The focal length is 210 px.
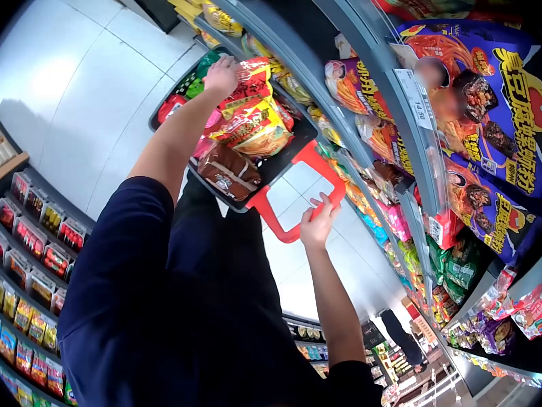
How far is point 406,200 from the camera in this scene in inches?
20.26

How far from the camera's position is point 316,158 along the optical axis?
22.94 inches

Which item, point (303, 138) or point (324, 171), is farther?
point (303, 138)

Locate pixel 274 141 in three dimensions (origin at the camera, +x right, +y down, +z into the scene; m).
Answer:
(0.009, -0.199, 0.651)

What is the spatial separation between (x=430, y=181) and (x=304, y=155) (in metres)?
0.387

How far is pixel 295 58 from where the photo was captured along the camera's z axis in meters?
0.414

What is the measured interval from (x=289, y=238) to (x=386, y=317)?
428.8 centimetres

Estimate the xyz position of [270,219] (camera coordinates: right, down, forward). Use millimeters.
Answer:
(-1, 45, 583)

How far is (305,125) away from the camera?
656 millimetres

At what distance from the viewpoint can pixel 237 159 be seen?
62.7cm

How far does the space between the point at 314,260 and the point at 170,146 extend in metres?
0.373

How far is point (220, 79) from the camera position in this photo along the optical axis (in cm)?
42.3

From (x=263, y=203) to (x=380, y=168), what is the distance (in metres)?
0.390

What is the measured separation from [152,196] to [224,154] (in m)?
0.430

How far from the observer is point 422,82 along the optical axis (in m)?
0.172

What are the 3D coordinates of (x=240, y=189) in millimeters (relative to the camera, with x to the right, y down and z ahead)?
(-97, -44, 661)

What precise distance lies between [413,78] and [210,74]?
0.450 meters

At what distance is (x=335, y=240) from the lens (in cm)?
193.5

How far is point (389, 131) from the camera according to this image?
42.6 cm
